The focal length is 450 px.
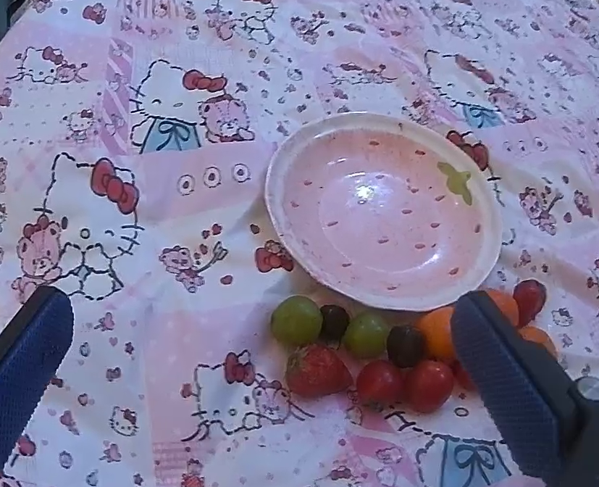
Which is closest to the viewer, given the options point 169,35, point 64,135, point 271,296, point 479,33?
point 271,296

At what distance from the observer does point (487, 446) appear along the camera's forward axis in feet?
0.80

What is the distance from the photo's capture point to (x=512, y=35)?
56.0 cm

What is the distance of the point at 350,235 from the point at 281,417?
15.7cm

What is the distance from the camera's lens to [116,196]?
0.33 m

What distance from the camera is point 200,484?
226 millimetres

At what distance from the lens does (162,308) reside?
0.901ft

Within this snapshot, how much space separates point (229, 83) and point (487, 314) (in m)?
0.37

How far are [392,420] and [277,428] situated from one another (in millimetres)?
70

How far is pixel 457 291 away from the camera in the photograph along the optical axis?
1.018ft

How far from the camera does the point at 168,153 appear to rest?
0.35 m

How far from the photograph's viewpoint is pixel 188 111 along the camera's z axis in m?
0.38

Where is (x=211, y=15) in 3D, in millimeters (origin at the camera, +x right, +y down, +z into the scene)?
(-107, -280, 493)

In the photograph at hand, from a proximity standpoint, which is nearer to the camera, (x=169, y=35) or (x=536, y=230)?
(x=536, y=230)

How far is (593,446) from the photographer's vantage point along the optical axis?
5.7cm

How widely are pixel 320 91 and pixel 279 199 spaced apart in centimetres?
15.2

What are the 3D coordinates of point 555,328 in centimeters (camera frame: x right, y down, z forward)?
(20.5, 7.6, 31.3)

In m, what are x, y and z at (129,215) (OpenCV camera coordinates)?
(-0.131, -0.019, 0.326)

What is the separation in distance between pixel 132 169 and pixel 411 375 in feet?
0.85

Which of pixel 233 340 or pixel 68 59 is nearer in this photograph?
pixel 233 340

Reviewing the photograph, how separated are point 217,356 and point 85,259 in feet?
0.40

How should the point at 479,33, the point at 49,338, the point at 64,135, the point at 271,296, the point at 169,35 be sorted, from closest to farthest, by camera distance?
the point at 49,338, the point at 271,296, the point at 64,135, the point at 169,35, the point at 479,33

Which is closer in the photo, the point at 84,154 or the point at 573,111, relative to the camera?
the point at 84,154
